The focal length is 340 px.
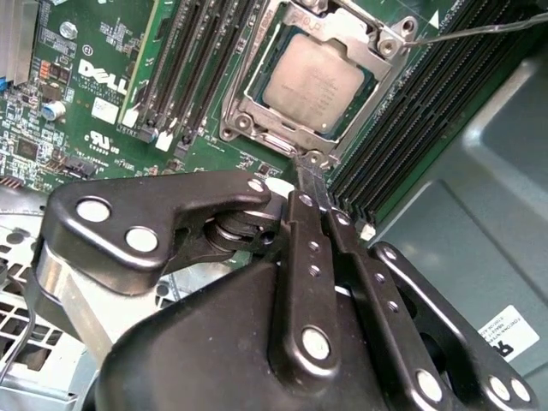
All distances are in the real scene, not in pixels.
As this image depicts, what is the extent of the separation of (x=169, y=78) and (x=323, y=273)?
5.52 inches

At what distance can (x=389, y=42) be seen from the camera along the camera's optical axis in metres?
0.165

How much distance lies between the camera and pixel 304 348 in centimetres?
6.1

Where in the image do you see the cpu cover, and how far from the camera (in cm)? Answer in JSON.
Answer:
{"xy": [274, 141], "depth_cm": 19.4}

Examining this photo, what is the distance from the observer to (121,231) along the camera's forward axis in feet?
0.229

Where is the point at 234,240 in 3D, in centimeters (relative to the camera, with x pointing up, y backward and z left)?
(-1.2, -11.1, 1.3)

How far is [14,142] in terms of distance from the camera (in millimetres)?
199

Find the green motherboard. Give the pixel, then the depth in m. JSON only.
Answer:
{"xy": [95, 112], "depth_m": 0.190}

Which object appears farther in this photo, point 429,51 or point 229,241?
point 429,51

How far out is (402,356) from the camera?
0.230 feet

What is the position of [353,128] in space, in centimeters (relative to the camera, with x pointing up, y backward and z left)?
(4.3, -19.4, -4.6)

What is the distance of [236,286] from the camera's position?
7.6 cm

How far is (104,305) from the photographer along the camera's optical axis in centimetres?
6.6

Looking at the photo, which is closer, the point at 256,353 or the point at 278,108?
the point at 256,353

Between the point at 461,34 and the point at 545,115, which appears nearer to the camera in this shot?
the point at 461,34

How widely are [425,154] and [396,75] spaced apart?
0.053 m

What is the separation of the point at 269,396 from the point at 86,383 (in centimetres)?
18.6

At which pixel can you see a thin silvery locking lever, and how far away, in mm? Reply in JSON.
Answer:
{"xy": [479, 29], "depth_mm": 127}

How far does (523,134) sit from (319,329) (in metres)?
0.161

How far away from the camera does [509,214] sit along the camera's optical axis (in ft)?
0.490
